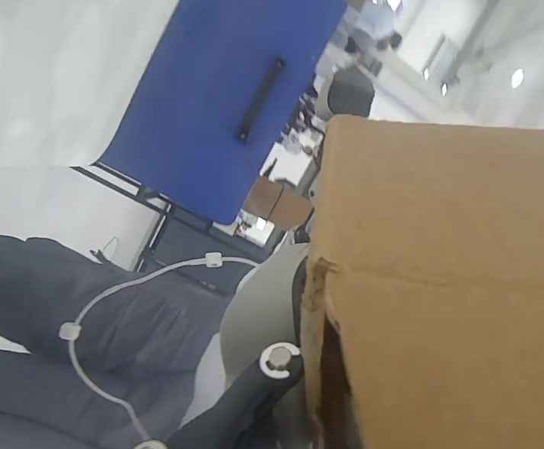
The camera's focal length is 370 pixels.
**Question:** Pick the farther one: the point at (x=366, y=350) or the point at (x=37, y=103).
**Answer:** point at (x=37, y=103)

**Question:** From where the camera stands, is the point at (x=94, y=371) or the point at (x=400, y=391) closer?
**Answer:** point at (x=400, y=391)

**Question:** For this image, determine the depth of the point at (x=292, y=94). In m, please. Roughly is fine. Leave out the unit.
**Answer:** 0.61

